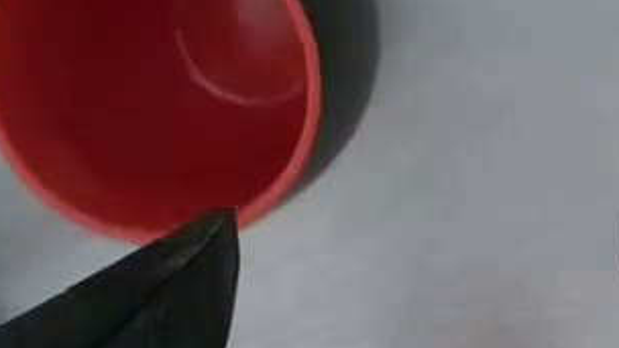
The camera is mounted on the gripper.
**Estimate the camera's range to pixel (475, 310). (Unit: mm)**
282 mm

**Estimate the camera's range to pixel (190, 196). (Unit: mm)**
186 mm

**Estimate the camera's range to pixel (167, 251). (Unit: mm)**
87 mm

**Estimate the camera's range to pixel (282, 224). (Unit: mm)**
284 mm

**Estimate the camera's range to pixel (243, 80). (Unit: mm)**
258 mm

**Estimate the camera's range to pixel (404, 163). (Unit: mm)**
265 mm

